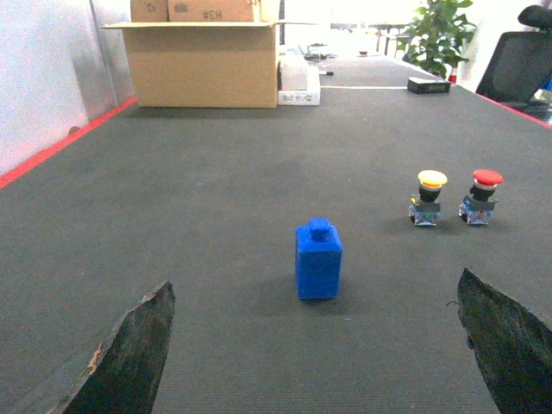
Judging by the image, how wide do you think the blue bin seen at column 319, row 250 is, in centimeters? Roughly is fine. 5 centimeters
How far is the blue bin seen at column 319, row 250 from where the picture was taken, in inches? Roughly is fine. 14 inches
